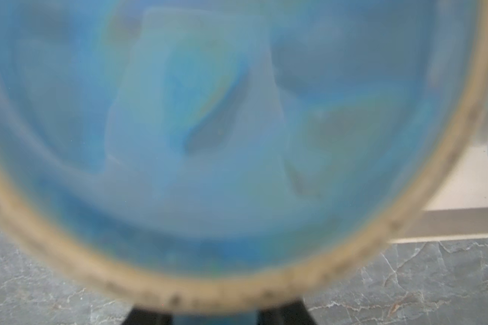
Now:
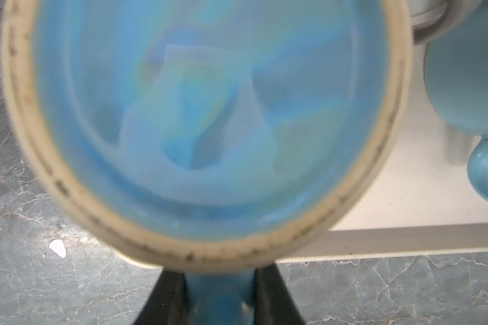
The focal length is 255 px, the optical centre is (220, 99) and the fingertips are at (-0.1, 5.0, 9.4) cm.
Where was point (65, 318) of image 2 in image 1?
[56, 306]
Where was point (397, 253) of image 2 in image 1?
[408, 239]
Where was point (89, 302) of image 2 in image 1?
[81, 289]
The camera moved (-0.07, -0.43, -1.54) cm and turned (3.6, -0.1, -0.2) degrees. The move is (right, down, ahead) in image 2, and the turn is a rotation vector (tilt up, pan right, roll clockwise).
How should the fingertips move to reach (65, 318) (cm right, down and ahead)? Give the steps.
Match in image 1: (56, 306)
Lens distortion: small
Without the rotation = (56, 306) rotated by (-3.6, 0.1, 0.2) degrees = (47, 333)
Disparity in x = 47 − 65 = -18 px
Pixels from centre = 47 − 220 = -173 px
Depth = (focal length × move right − pixels from centre × move ahead) ÷ disparity = (255 × (-0.07) − (-173) × (-1.54)) ÷ (-18) = (-17.85 − 266.42) ÷ (-18) = -284.27 ÷ (-18) = 15.8 cm
Right of the camera ≈ -9.7 cm
Down from the camera ≈ 12.8 cm
From the fingertips = (right, down, depth) − fingertips = (-9.7, 12.8, 15.8) − (-0.1, 5.0, 9.4) = (-9.6, 7.8, 6.4) cm
Between the fingers? no
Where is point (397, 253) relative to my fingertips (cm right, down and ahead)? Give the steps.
Match in image 1: (408, 239)
Lens distortion: small
Without the rotation = (408, 239) rotated by (-3.6, 0.1, 0.2) degrees = (415, 262)
Disparity in x = 415 − 397 = 18 px
Pixels from centre = 415 − 220 = 195 px
Depth = (focal length × move right − pixels from centre × move ahead) ÷ disparity = (255 × (-0.07) − 195 × (-1.54)) ÷ 18 = (-17.85 − (-300.3)) ÷ 18 = 282.45 ÷ 18 = 15.7 cm
Right of the camera ≈ 10.9 cm
Down from the camera ≈ 9.0 cm
From the fingertips = (right, down, depth) − fingertips = (10.9, 9.0, 15.7) − (-0.1, 5.0, 9.4) = (11.0, 4.0, 6.3) cm
Between the fingers? no
